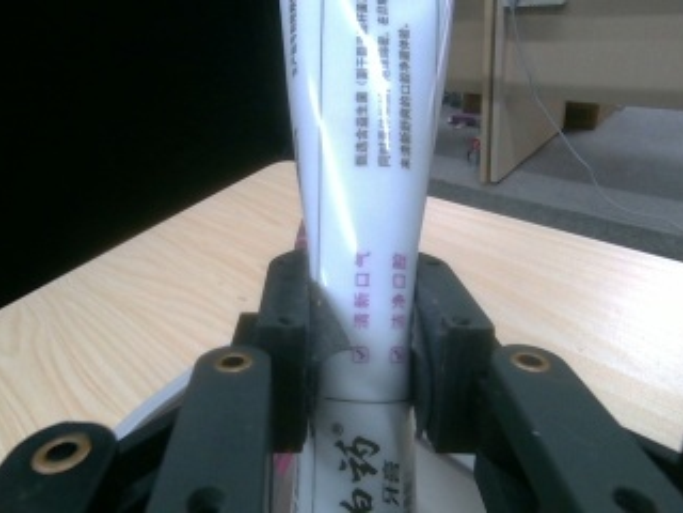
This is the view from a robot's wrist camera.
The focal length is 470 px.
what depth is the tube at (370, 214) at Answer: Roughly 82 mm.
Can you tell me whether pixel (566, 82) or pixel (122, 394) is closer to the camera? Answer: Pixel (122, 394) is closest.
Compute the depth of pixel (573, 39) in camera coordinates. Answer: Depth: 1390 mm.
What depth does the camera see pixel (240, 238) at? Answer: It's 443 mm away.
What's the camera's distance to pixel (470, 144)? Answer: 2083 mm, roughly.
How far does pixel (470, 144) sit from the tube at (370, 214)? Answer: It's about 2133 mm.
